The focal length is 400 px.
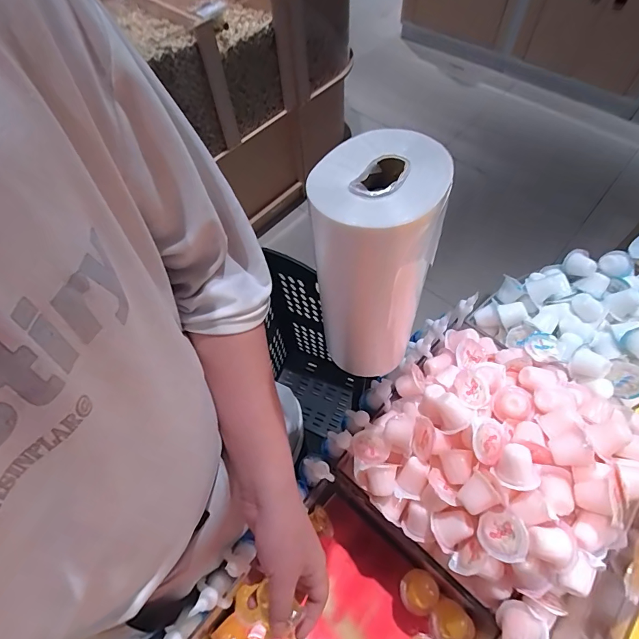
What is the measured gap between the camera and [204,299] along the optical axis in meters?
0.370

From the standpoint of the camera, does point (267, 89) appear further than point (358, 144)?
Yes

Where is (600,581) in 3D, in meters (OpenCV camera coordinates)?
(0.286, 0.267, 0.405)

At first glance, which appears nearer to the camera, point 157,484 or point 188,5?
point 157,484

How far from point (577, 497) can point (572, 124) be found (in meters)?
2.629

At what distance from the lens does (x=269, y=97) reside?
5.110 feet

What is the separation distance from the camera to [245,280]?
15.45 inches

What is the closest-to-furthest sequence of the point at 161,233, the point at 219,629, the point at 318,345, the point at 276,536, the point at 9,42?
the point at 9,42
the point at 161,233
the point at 276,536
the point at 219,629
the point at 318,345

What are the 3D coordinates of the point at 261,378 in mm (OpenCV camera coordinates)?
(-55, 57, 380)

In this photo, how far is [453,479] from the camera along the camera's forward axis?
461 mm

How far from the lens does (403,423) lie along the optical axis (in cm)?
49.9

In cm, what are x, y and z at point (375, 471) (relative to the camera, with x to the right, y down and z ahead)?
(6.8, 18.5, 48.2)

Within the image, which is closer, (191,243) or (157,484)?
(157,484)

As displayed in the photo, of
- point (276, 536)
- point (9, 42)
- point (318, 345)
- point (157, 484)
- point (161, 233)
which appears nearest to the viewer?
point (9, 42)

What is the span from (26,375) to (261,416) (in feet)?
0.674

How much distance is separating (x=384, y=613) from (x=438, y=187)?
0.548 meters

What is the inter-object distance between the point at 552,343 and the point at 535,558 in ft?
0.903

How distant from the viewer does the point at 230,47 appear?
132.2 cm

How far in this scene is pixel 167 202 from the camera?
1.018ft

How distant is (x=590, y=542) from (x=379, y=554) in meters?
0.274

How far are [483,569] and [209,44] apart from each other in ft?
4.932

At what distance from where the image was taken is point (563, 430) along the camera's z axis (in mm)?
440

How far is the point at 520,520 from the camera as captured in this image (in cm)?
41.7
